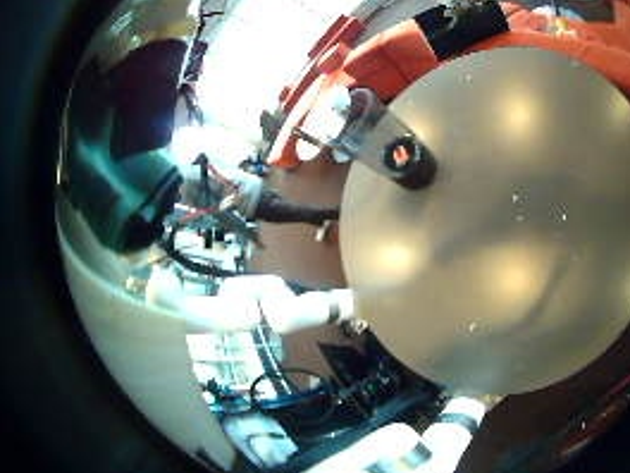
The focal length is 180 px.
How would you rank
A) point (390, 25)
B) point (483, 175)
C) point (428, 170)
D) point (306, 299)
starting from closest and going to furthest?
1. point (483, 175)
2. point (428, 170)
3. point (306, 299)
4. point (390, 25)

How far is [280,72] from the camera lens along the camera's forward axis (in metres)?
3.565

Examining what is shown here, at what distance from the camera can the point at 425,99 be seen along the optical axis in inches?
13.86

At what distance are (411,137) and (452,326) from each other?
0.403 meters

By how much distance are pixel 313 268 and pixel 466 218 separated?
78.30 inches

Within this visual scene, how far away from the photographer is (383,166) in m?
0.291

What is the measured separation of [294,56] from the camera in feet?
10.581

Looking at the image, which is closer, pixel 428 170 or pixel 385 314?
pixel 428 170

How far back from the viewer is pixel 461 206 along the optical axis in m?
0.284

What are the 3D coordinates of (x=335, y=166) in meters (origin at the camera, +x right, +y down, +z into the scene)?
(0.222, -0.859, 2.106)

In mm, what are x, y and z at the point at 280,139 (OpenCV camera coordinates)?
(-706, -1648, 2970)

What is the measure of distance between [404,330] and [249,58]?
217.42 inches

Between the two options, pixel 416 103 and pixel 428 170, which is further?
pixel 416 103

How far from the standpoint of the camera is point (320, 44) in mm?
2727

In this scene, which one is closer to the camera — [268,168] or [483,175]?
[483,175]

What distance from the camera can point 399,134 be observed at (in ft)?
0.824

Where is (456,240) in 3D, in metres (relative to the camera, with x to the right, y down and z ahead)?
(0.284, 0.023, 0.295)

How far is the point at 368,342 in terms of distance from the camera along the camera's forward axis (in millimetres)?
588

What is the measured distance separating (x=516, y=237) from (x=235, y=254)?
5.290 meters

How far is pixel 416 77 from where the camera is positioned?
89.1 cm

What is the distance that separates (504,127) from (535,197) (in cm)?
17.2

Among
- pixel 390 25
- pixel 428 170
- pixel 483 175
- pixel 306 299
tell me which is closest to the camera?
pixel 483 175

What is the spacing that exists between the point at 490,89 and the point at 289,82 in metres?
5.344
